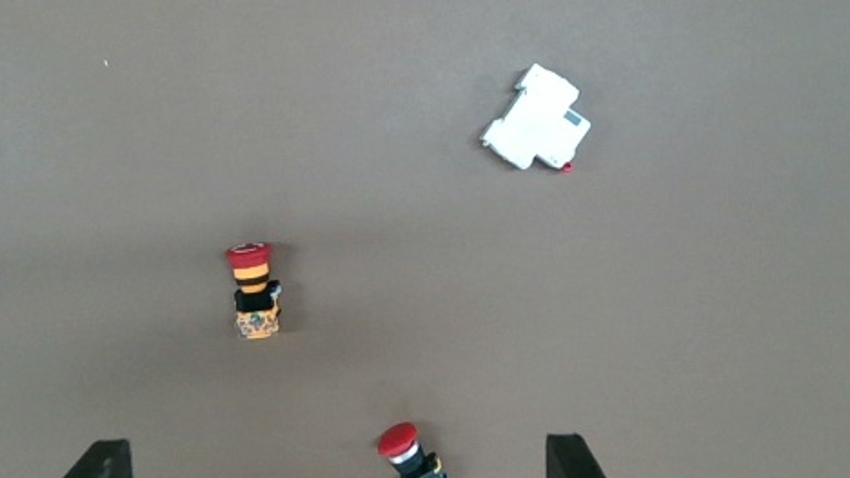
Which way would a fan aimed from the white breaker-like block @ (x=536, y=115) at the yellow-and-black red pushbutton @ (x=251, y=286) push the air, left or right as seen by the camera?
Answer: Left
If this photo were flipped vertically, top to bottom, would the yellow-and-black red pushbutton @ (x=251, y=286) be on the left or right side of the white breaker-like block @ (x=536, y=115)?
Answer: Left
